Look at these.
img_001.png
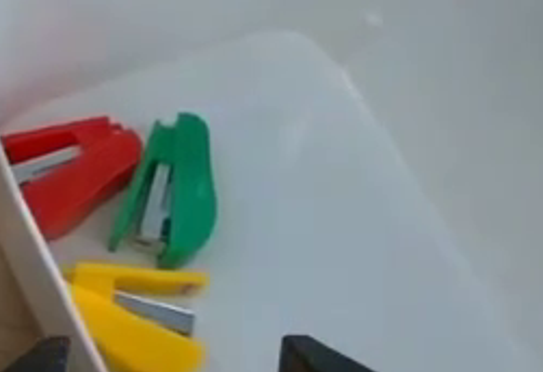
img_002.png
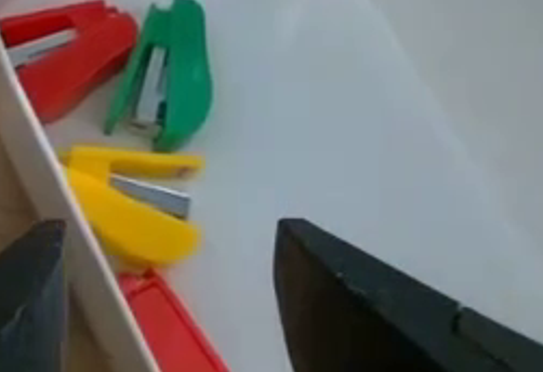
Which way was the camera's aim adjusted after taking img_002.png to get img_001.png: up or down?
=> up
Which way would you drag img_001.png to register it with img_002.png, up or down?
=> up
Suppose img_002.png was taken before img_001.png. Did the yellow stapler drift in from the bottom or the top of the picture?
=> the top
